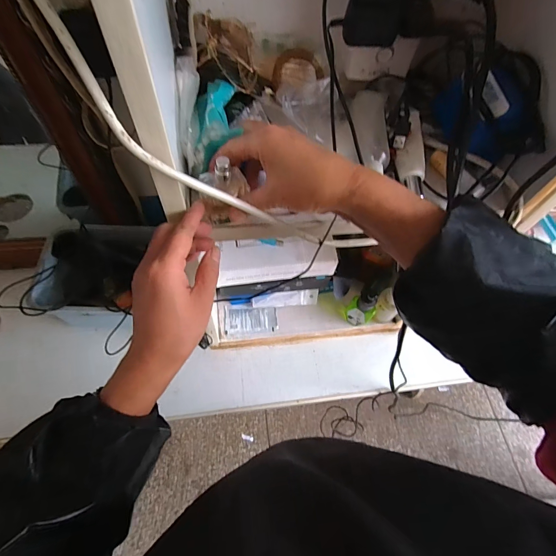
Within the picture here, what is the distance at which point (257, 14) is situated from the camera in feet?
1.214

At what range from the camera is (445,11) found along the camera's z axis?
1.317 feet

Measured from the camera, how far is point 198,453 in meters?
1.214

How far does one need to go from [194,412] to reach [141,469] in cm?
35.2

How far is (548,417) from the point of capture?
0.740 feet

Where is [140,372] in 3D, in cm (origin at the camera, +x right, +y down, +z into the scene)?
(-10.5, 7.2, 25.9)

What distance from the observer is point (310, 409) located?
4.274 feet

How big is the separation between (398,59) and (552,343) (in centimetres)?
35.5

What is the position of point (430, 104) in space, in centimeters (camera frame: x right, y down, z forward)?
(19.5, -22.1, 43.5)

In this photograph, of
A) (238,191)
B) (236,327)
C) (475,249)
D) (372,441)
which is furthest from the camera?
(372,441)

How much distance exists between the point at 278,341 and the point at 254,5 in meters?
0.510

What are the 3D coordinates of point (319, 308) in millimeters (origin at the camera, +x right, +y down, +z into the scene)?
(85, 62, 692)

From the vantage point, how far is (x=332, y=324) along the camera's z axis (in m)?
0.682

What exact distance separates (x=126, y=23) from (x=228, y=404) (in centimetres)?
55.7

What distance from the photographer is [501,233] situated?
232 mm

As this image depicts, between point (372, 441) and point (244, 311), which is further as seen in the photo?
point (372, 441)

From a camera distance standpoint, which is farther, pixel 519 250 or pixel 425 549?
pixel 519 250

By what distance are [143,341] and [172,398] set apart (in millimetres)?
376

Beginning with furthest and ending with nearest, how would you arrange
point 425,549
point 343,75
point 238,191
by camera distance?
point 343,75
point 238,191
point 425,549

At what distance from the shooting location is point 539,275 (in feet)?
0.721

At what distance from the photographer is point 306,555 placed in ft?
0.582

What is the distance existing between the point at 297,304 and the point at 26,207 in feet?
2.152

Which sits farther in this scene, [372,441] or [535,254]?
[372,441]
